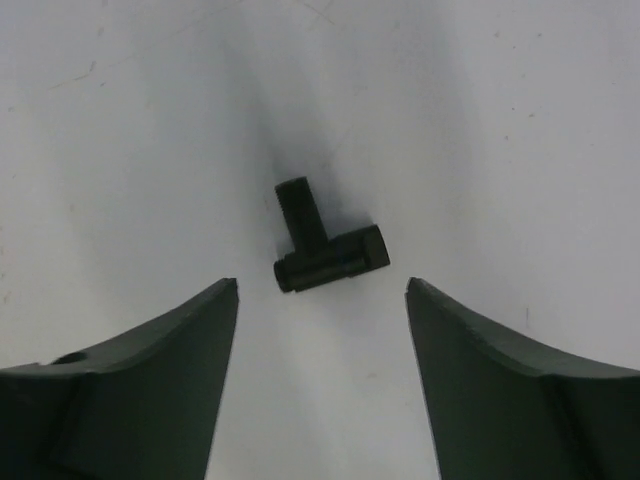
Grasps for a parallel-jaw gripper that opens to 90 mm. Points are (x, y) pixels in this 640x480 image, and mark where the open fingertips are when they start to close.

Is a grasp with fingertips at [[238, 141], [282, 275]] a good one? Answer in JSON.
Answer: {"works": false, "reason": "finger_hits_object"}

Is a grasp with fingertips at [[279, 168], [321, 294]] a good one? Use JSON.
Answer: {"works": true}

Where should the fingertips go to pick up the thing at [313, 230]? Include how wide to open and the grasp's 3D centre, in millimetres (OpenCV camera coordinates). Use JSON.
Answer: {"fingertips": [[256, 210], [408, 248]], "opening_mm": 90, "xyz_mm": [5, -7, 226]}

